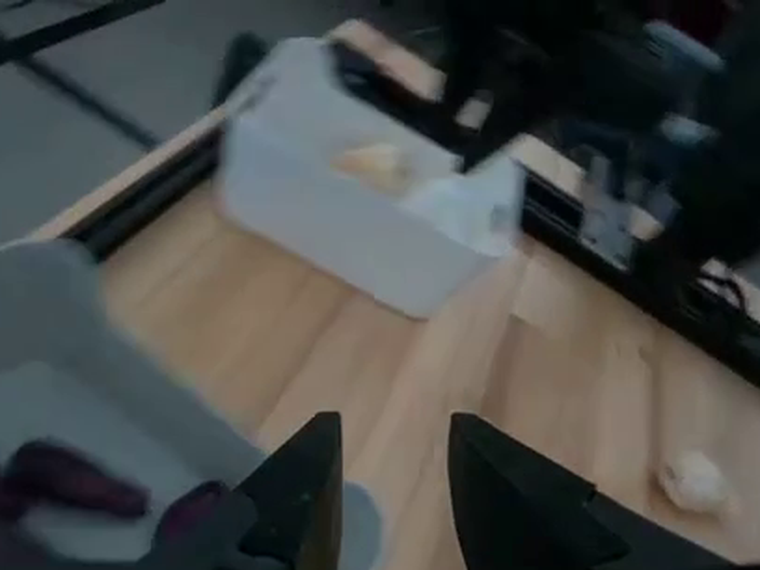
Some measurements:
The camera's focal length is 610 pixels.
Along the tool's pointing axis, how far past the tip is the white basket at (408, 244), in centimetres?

The white basket at (408, 244) is 28.3 cm ahead.

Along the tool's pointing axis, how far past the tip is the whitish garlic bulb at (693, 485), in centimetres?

The whitish garlic bulb at (693, 485) is 26.0 cm ahead.

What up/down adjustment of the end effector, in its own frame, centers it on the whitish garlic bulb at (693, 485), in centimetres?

The TCP, moving up or down in gripper coordinates to center on the whitish garlic bulb at (693, 485), needs to go 17.9 cm down.

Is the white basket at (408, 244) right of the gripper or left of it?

Going by the photo, right.

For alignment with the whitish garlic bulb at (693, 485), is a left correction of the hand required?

No.

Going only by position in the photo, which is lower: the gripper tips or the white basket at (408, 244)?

In the photo, the gripper tips appear lower than the white basket at (408, 244).

